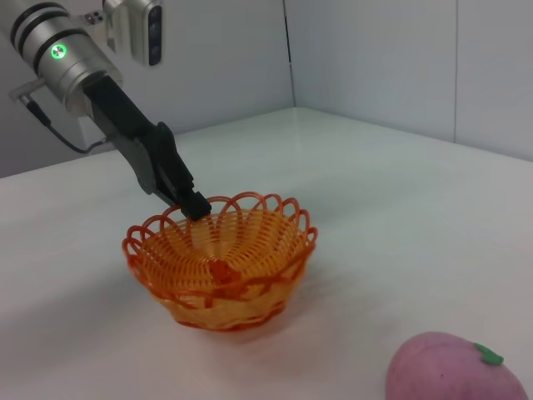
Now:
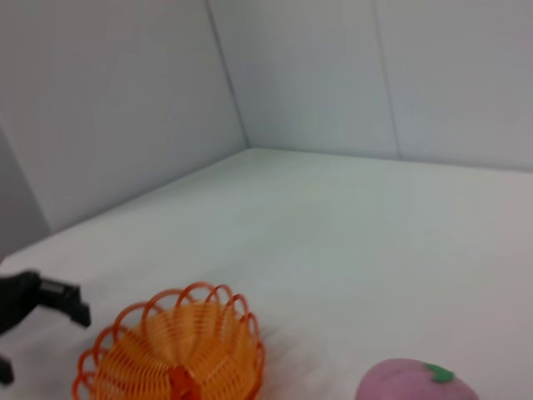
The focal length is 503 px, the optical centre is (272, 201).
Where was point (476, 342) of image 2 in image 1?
[519, 335]
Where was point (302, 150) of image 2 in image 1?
[351, 117]
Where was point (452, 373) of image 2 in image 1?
[501, 358]
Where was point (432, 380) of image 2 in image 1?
[481, 360]
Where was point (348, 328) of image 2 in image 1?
[382, 297]
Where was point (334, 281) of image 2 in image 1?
[372, 249]
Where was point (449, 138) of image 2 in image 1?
[514, 129]
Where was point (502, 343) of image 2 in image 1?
out of view
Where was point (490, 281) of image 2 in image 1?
out of view
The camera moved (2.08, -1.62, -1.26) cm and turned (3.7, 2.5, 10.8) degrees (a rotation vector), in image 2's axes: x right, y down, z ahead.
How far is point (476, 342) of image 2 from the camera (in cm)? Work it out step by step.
In image 1: (519, 335)
Lens distortion: small
With the camera's turn undone = (519, 335) rotated by (-3.7, -2.5, -10.8) degrees = (520, 320)
Shift in x = 520 - 476 = 44 px
Pixels from centre = 520 - 272 = 248 px
Depth = (focal length * move right - pixels from centre * move ahead) / shift = (503 * 2.08 - 248 * (-1.26)) / 44 = (1046.24 - (-312.48)) / 44 = 1358.72 / 44 = 30.9 cm
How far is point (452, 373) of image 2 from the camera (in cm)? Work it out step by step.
In image 1: (501, 358)
Lens distortion: small
With the camera's turn undone = (501, 358) rotated by (-3.7, -2.5, -10.8) degrees = (507, 347)
Shift in x = 507 - 452 = 55 px
Pixels from centre = 507 - 272 = 235 px
Depth = (focal length * move right - pixels from centre * move ahead) / shift = (503 * 2.08 - 235 * (-1.26)) / 55 = (1046.24 - (-296.1)) / 55 = 1342.34 / 55 = 24.4 cm
